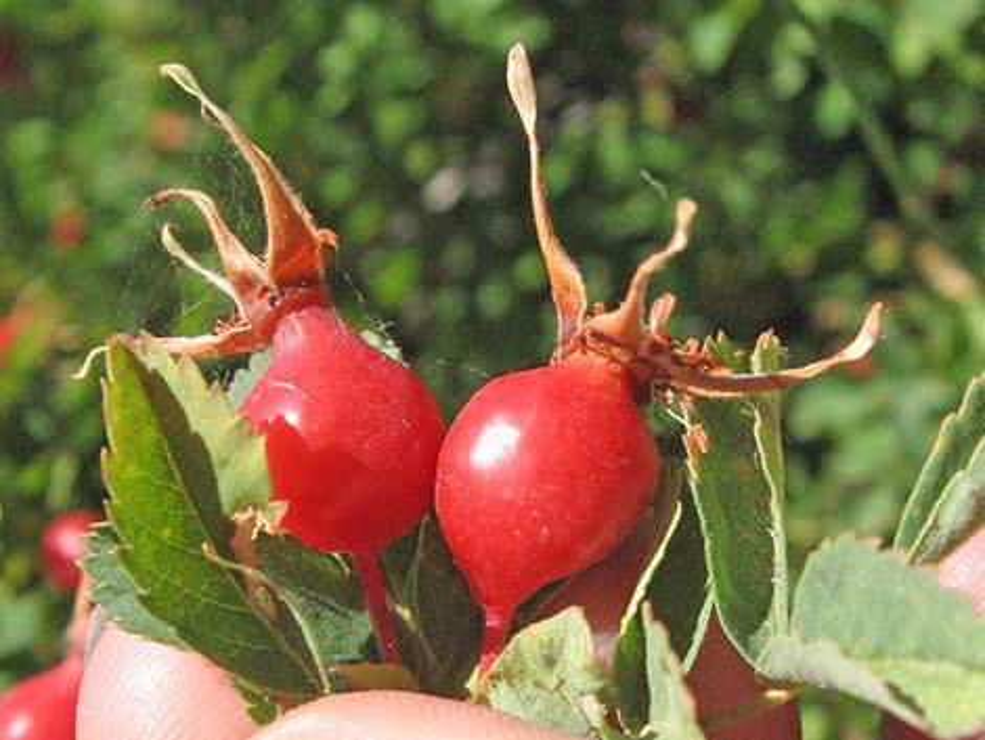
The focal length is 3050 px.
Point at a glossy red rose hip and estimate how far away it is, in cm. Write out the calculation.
Location: (317, 380)
Edge pixels: (179, 66), (397, 661)
Size in pixels = √((397 − 179)² + (661 − 66)²) = 634 px
Real size ≈ 3.2 cm
Depth = focal length × real size / size in pixels = 3050 × 3.2 / 634 = 15.4 cm
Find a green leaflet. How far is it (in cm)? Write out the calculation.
Location: (187, 514)
Edge pixels: (128, 338), (254, 686)
Size in pixels = √((254 − 128)² + (686 − 338)²) = 370 px
Real size ≈ 1.8 cm
Depth = focal length × real size / size in pixels = 3050 × 1.8 / 370 = 14.8 cm
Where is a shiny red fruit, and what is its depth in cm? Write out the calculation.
Location: (541, 479)
Edge pixels: (485, 661), (608, 359)
Size in pixels = √((608 − 485)² + (661 − 359)²) = 326 px
Real size ≈ 1.6 cm
Depth = focal length × real size / size in pixels = 3050 × 1.6 / 326 = 15.0 cm
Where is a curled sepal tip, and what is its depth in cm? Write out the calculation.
Location: (543, 223)
Edge pixels: (514, 45), (573, 338)
Size in pixels = √((573 − 514)² + (338 − 45)²) = 299 px
Real size ≈ 1.5 cm
Depth = focal length × real size / size in pixels = 3050 × 1.5 / 299 = 15.3 cm
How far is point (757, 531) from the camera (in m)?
0.15
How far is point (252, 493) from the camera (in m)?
0.14
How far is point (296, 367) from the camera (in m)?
0.15
